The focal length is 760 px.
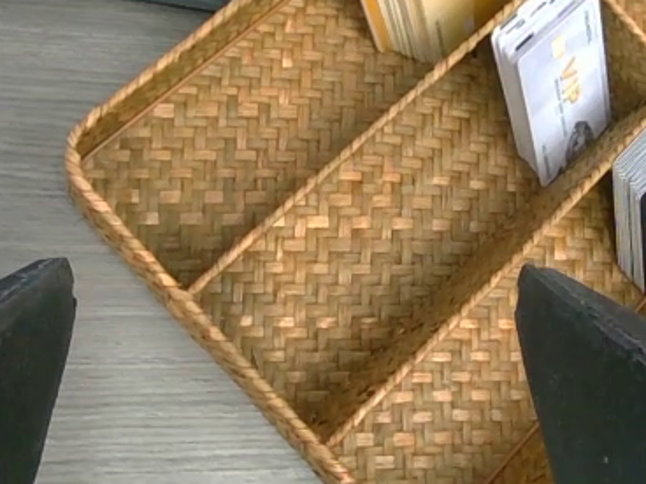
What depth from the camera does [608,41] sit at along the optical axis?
1.251ft

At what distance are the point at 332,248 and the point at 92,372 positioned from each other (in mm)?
129

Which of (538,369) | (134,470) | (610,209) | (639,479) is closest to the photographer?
(639,479)

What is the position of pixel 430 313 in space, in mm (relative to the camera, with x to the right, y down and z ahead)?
(51, 33, 367)

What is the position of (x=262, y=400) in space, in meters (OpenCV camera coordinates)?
(-0.026, 0.067, 0.330)

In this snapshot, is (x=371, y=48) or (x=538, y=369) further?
(x=371, y=48)

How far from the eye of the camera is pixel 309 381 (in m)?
0.374

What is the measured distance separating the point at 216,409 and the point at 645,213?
0.224 meters

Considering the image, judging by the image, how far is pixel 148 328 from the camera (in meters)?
0.362

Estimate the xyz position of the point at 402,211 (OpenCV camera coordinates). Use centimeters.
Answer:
(4.1, -1.6, 39.3)

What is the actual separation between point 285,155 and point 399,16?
91mm

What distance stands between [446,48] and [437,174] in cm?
6.7

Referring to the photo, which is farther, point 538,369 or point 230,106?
point 230,106

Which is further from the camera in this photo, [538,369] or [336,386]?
[336,386]

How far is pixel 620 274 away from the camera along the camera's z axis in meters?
0.415

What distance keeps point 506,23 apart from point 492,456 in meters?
0.213

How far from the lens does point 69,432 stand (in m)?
0.350

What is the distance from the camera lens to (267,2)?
36.8 cm

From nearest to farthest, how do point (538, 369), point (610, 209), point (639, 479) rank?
point (639, 479) < point (538, 369) < point (610, 209)

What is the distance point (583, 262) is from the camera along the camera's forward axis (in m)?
0.412

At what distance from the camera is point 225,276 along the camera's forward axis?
0.370 meters

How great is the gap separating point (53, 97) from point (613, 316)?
1.028 ft

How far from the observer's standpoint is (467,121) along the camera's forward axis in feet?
1.331
